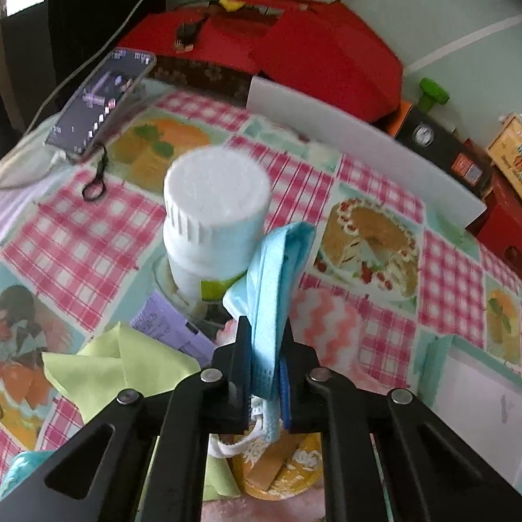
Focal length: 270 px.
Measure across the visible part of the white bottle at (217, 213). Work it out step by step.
True size ~ 7.2 cm
Opposite edges: (216, 282), (218, 145)
Size in pixels = sqrt((218 - 216)**2 + (282 - 145)**2) = 137 px
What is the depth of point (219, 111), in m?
0.294
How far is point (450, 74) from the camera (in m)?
0.371
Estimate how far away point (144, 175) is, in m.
0.230
